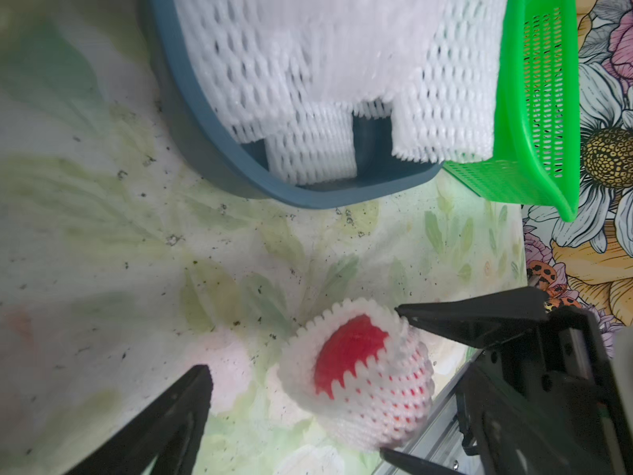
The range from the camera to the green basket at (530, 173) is 7.9 in.
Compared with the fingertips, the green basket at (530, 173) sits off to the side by 5.6 in to the right.
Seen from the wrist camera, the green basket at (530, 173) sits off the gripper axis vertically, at 1.3 in up.
